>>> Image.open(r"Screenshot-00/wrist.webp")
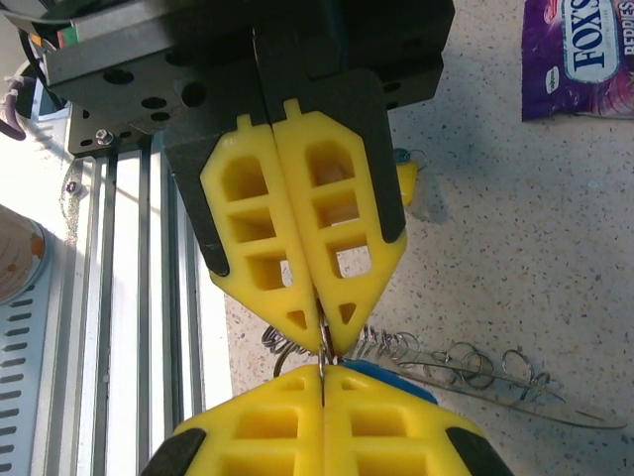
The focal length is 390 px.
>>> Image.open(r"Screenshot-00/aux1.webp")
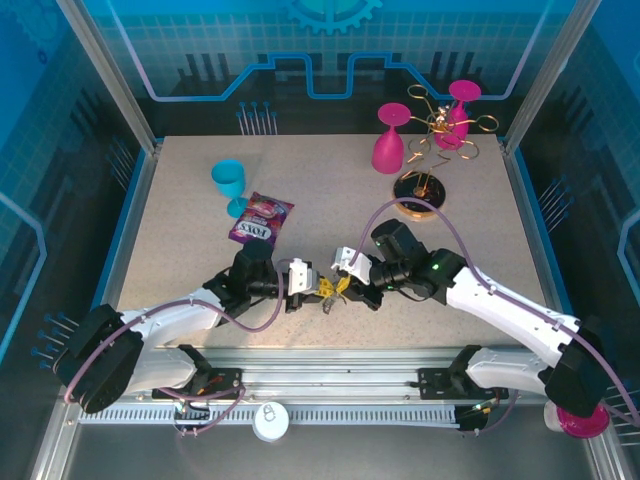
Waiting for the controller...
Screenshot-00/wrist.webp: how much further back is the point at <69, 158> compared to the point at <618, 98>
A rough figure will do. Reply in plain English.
Depth difference is 2 inches.
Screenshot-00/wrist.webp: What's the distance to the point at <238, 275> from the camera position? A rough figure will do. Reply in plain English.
About 4 inches from the camera.
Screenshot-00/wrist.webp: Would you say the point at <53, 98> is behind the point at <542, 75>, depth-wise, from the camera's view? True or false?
True.
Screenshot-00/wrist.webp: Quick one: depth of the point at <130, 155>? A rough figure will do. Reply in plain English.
It's about 13 inches away.
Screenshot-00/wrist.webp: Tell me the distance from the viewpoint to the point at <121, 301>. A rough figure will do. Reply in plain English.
Looks like 11 inches.
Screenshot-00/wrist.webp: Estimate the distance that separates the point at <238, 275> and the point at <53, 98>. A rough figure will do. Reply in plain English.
About 15 inches apart.
